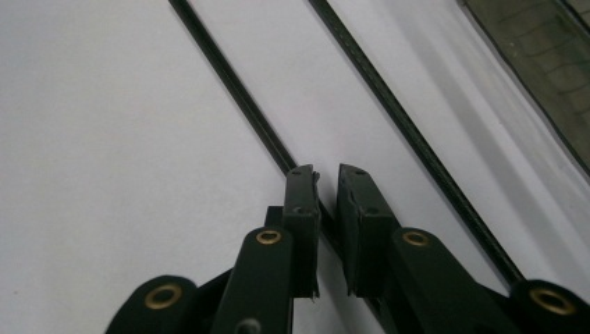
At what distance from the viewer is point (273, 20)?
0.474ft

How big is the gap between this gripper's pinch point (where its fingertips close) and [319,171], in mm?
9

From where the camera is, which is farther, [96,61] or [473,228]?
[96,61]

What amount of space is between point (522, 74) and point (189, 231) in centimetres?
14.5

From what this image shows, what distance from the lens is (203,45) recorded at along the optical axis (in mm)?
142

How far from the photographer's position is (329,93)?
12.9cm

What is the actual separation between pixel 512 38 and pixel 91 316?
18.9 centimetres

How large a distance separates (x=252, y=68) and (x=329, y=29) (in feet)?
0.133

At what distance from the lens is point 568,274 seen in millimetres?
101

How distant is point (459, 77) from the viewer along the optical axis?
12.8 centimetres

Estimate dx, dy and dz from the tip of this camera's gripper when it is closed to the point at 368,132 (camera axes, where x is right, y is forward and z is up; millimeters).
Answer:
(21, 10, 23)

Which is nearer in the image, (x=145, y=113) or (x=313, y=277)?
(x=313, y=277)

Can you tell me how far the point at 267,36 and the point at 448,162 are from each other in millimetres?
97

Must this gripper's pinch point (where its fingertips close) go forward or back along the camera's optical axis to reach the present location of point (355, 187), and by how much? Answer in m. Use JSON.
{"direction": "back", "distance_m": 0.029}

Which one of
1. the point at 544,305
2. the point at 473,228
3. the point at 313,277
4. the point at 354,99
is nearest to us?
the point at 544,305

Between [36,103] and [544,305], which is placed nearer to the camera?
[544,305]

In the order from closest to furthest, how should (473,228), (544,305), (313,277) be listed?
(544,305) < (313,277) < (473,228)

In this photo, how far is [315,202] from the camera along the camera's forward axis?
0.077 meters

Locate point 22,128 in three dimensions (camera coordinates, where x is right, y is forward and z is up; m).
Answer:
(-0.120, 0.132, 0.017)

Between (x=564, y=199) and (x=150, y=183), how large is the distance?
157 millimetres

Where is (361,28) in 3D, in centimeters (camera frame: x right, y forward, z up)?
(3.1, 14.0, 6.5)

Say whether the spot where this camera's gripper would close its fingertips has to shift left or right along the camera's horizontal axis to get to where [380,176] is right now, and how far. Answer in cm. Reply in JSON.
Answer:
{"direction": "right", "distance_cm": 2.4}

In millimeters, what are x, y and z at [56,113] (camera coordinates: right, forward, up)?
(-107, 134, 25)

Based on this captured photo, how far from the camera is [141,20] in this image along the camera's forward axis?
0.149m

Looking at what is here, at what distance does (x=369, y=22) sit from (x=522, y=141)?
0.270 feet

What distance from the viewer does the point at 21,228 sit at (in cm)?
11.8

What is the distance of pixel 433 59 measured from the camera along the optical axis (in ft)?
0.433
